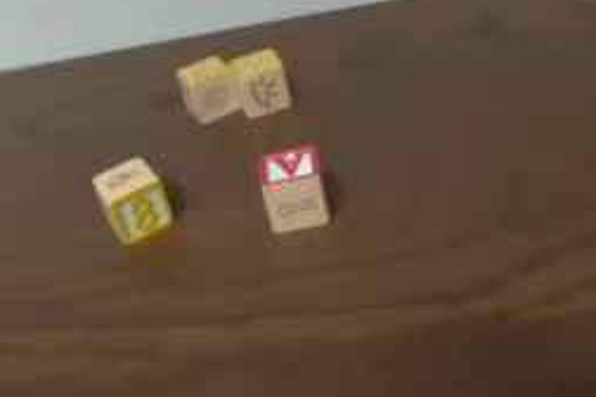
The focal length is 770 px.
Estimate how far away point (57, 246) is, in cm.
41.5
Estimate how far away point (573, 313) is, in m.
0.306
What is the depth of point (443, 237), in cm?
35.9
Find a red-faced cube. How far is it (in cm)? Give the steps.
Location: (292, 187)
Edge pixels: (286, 149), (299, 229)
Size in the image = sqrt((299 - 286)**2 + (229 - 149)**2) = 81 px
Physical size ~ 4.0 cm
Depth = focal length * physical size / size in the image = 770 * 4.0 / 81 = 38.0 cm
